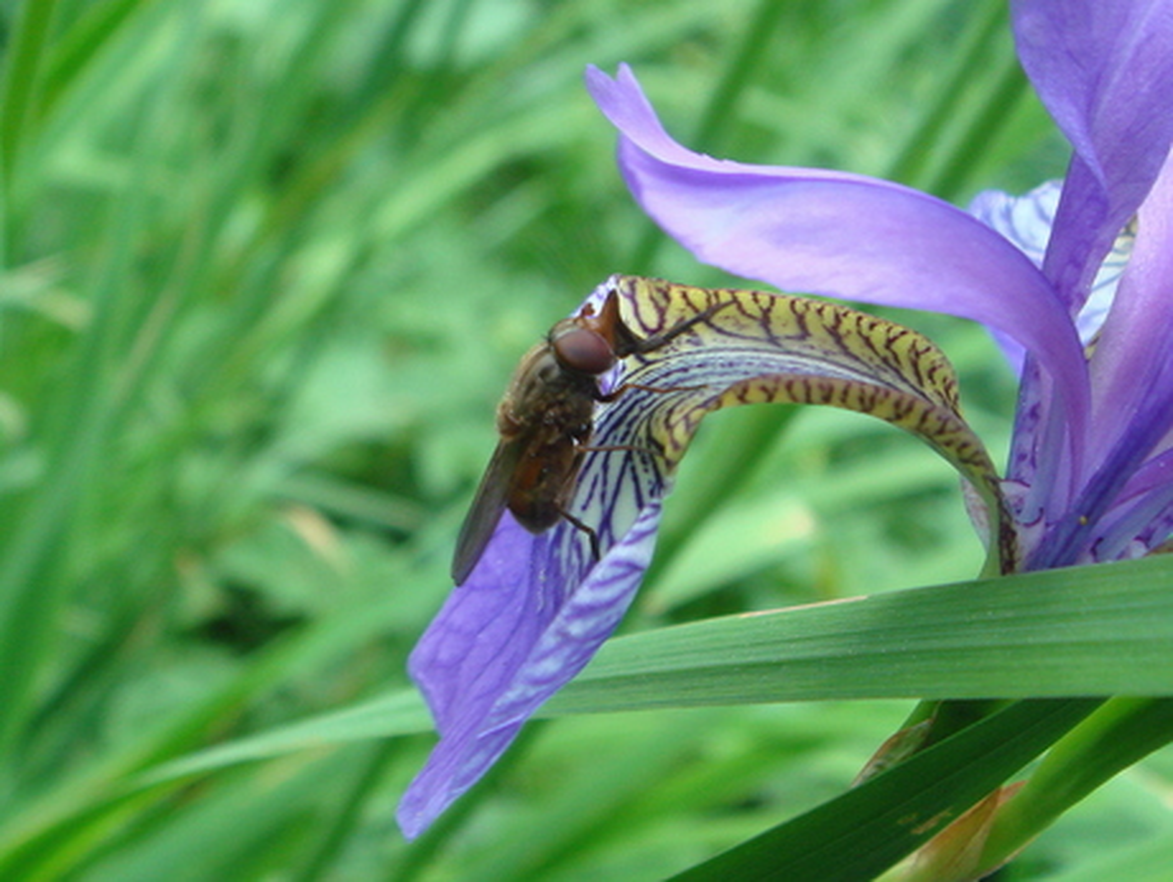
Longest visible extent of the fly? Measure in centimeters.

1.0 centimeters

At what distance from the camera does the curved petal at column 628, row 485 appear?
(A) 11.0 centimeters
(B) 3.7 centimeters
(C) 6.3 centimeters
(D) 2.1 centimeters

C

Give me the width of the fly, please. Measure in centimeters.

0.3 centimeters

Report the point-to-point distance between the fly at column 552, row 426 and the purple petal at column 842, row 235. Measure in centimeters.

1.3 centimeters

